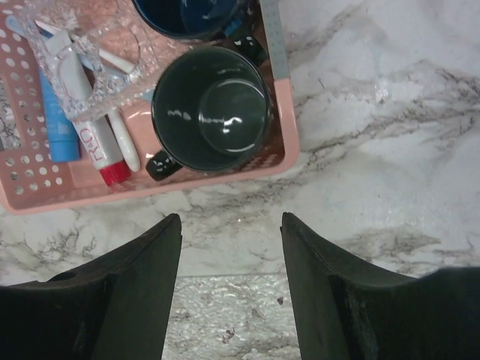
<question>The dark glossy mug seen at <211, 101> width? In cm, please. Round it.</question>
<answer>9 cm.</answer>
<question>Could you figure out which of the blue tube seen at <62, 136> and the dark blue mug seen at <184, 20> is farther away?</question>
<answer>The blue tube.</answer>
